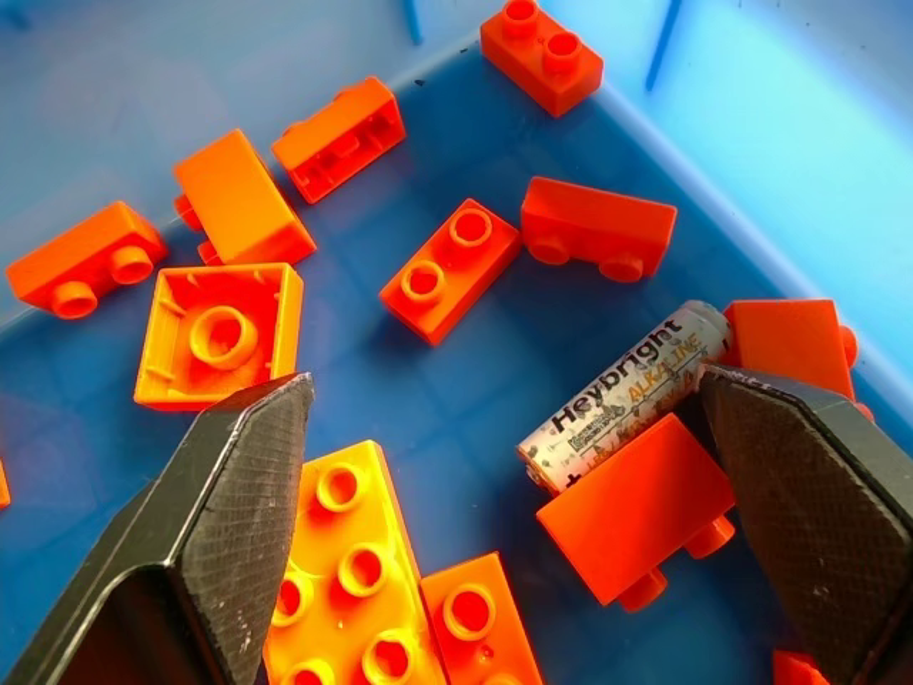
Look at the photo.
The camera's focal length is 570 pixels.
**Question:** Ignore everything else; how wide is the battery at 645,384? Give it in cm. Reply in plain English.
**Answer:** The battery at 645,384 is roughly 1.4 cm across.

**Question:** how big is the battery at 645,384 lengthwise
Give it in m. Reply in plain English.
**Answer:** The maximum extent of the battery at 645,384 is roughly 0.051 m.

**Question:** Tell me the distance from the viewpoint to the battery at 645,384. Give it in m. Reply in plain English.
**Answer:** The camera is separated from the battery at 645,384 by 0.112 m.

